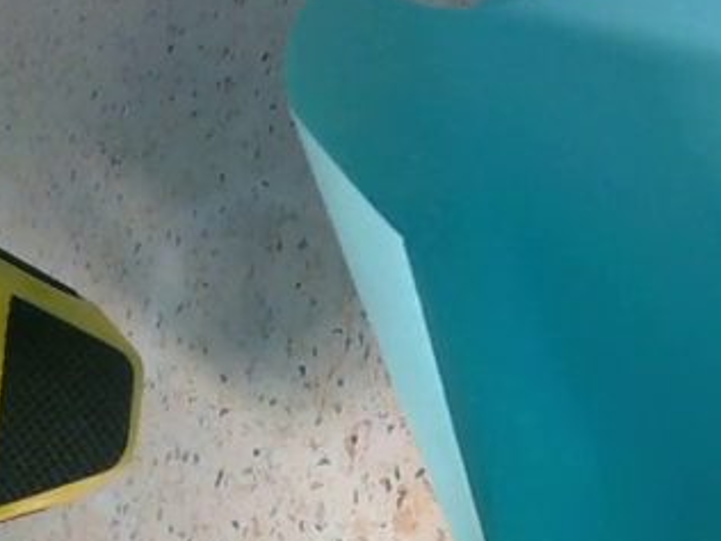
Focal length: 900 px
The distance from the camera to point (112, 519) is 9.2 inches.
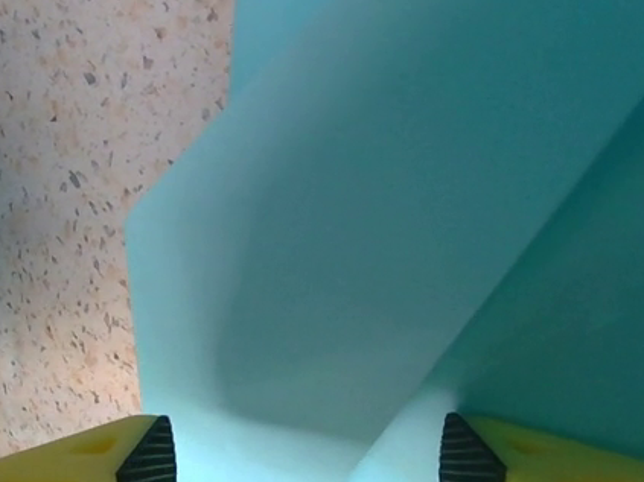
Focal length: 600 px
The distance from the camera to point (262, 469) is 4.7 inches.
